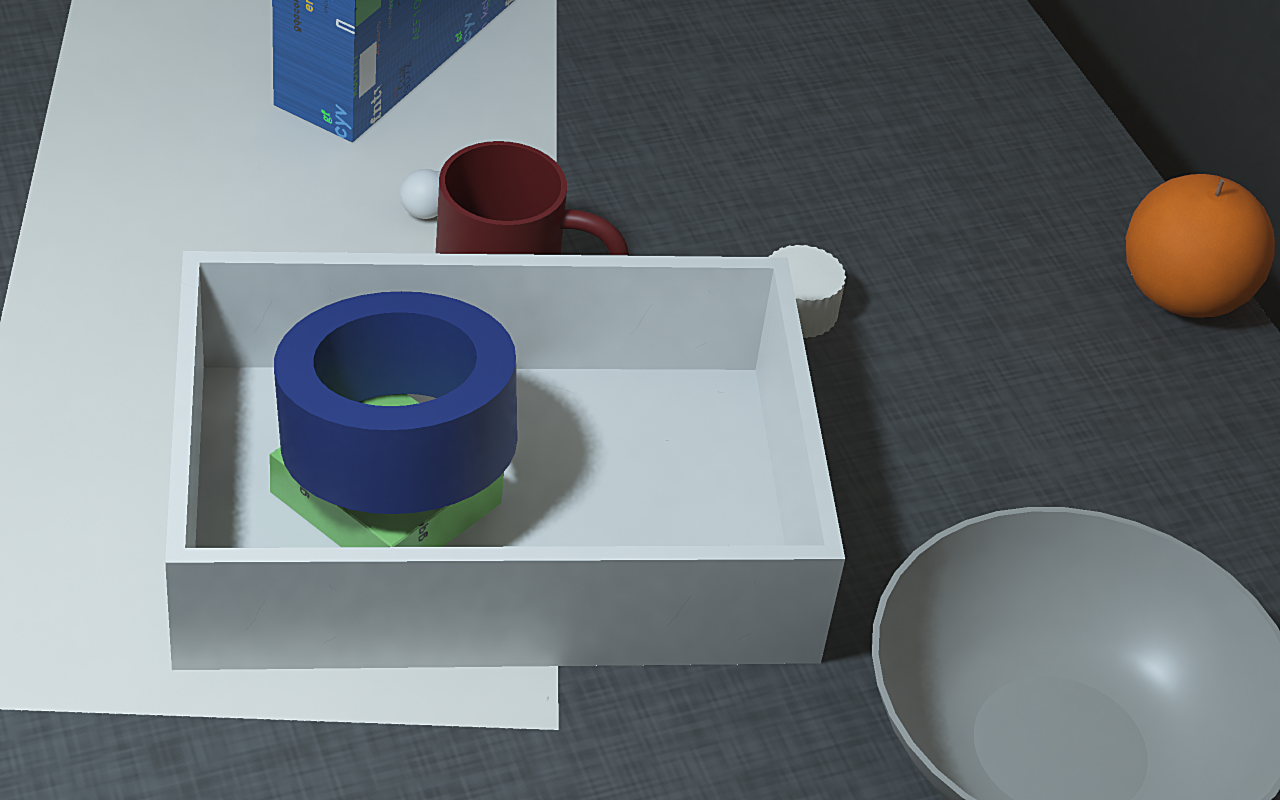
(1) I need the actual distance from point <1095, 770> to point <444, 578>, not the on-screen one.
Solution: About 310 millimetres.
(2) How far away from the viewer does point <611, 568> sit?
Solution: About 1112 millimetres.
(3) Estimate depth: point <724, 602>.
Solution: About 1136 millimetres.
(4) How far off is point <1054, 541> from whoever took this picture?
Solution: About 1181 millimetres.
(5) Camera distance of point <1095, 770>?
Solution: About 1141 millimetres.
